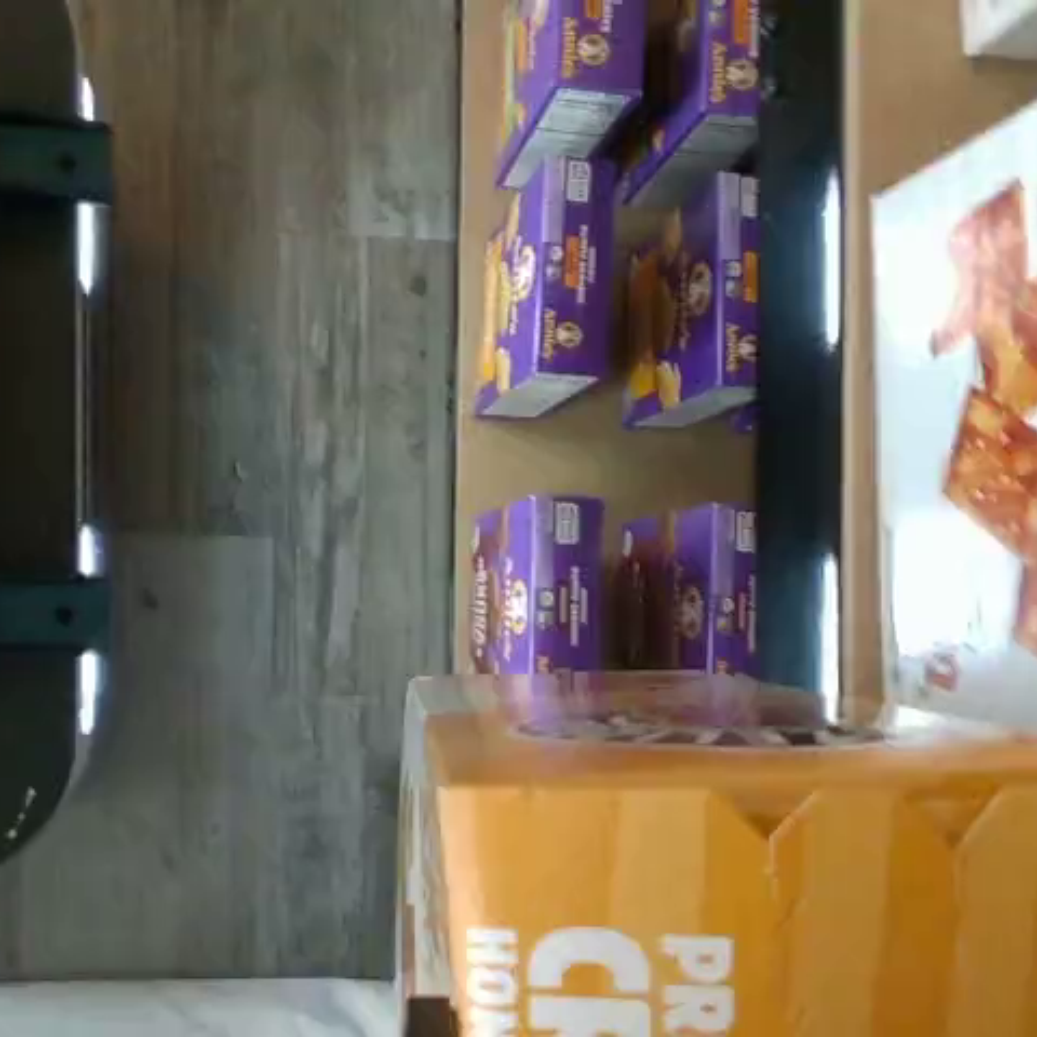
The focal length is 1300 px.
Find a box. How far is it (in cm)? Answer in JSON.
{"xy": [692, 286], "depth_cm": 88.3}
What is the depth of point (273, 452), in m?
1.050
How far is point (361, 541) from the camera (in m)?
1.058
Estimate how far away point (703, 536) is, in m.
0.843
